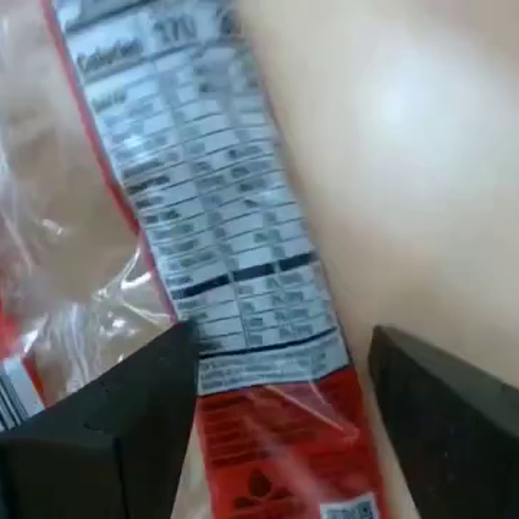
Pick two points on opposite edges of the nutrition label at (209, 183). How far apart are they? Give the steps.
Actual size ≈ 3.6 cm
Edges: (133, 209), (279, 160)
Size in pixels = sqrt((279 - 133)^2 + (209 - 160)^2) = 154 px
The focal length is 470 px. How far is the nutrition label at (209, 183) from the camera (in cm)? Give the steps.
Depth = focal length * actual size / size in pixels = 470 * 3.6 / 154 = 11.0 cm
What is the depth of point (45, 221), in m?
0.118
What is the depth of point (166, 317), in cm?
11.0
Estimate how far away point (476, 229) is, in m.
0.104
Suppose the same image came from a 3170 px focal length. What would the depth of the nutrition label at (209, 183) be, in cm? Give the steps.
Depth = focal length * actual size / size in pixels = 3170 * 3.6 / 154 = 74.1 cm
